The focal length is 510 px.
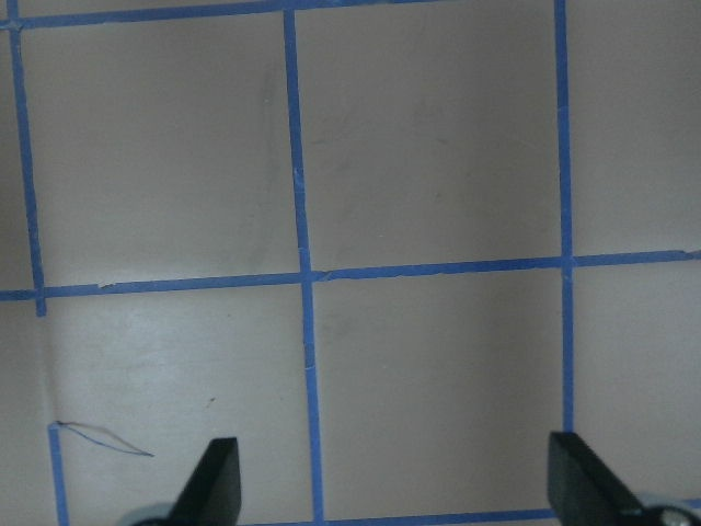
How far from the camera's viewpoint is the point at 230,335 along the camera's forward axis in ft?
1.544

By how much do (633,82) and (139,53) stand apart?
43.6cm

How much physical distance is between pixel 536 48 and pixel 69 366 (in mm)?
512

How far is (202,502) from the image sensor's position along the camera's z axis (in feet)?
0.367

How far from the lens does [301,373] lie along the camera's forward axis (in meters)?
0.474

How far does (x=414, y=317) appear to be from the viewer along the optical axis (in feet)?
1.537

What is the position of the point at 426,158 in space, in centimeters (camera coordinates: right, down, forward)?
(6.6, -9.4, 45.5)

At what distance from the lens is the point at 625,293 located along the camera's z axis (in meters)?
0.466

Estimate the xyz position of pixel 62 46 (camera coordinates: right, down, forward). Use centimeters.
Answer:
(-25.5, -19.1, 44.6)

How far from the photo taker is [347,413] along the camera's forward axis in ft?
1.566

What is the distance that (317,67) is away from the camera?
44.8 centimetres

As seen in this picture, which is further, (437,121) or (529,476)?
(529,476)

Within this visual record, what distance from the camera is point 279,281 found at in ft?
1.529

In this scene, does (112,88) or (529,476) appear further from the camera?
(529,476)

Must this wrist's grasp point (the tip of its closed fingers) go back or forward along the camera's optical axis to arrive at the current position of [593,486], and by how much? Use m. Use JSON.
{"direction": "back", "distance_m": 0.043}

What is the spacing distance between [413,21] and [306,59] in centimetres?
9.9

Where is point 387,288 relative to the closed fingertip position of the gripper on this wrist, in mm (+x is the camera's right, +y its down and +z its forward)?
(20, -34, 306)

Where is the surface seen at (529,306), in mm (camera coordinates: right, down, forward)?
(162, 40, 468)

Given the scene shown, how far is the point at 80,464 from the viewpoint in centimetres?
48.2

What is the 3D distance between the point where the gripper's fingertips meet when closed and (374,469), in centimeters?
35.0

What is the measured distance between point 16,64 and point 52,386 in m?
0.293

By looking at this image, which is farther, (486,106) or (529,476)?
(529,476)

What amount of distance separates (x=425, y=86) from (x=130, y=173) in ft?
0.899

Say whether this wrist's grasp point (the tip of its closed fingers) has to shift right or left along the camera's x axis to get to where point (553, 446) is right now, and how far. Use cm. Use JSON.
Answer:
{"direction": "right", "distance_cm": 4.4}

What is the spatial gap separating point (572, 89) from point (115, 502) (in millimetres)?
570
